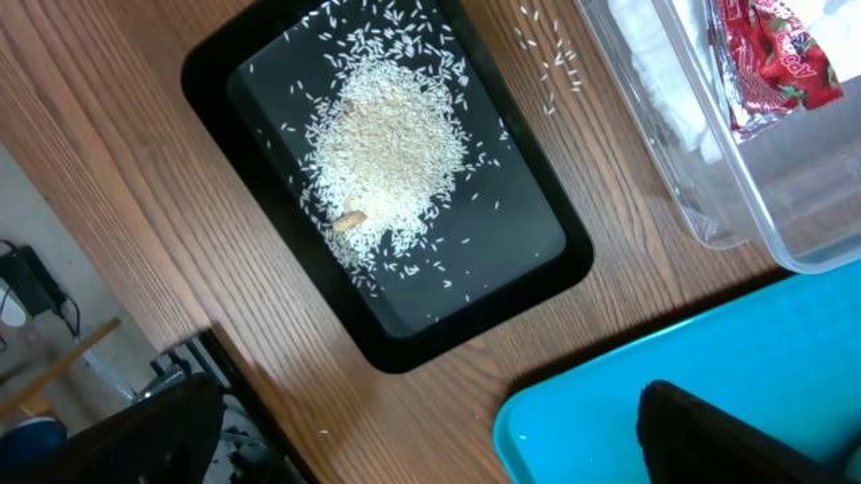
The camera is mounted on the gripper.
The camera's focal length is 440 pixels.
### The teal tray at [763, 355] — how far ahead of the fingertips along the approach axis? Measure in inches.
8.1 in.

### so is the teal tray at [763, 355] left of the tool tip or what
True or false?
False.

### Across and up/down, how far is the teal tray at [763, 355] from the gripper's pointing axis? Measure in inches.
Right 10.6 in, then down 6.5 in.

